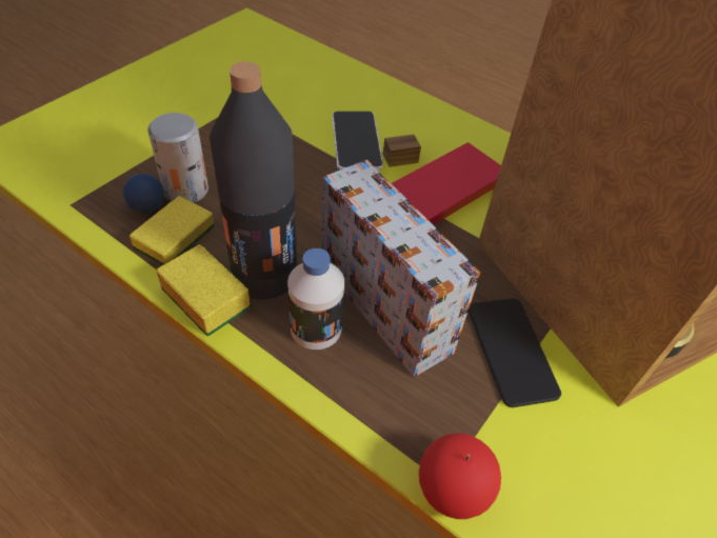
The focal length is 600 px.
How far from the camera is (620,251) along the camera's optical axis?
63.8cm

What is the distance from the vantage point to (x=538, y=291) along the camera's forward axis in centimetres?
79.2

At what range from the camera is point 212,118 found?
1047mm

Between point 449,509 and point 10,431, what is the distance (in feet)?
4.49

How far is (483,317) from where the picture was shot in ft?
2.59

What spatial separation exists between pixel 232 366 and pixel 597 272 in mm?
446

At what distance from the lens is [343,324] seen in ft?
2.56

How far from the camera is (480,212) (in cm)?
93.3

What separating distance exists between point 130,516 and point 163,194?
912 mm

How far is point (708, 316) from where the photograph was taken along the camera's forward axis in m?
0.80

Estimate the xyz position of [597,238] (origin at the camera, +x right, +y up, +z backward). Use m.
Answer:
(0.264, 0.034, -0.663)

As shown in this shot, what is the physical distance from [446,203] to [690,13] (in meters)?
0.46

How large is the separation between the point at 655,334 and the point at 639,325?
2.0cm

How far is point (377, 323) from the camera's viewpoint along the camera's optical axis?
762 millimetres

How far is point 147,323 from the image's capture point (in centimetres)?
177.2

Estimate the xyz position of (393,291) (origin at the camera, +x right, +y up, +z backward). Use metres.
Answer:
(0.039, -0.025, -0.686)

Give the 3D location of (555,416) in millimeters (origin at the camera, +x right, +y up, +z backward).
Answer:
(233, -175, -713)
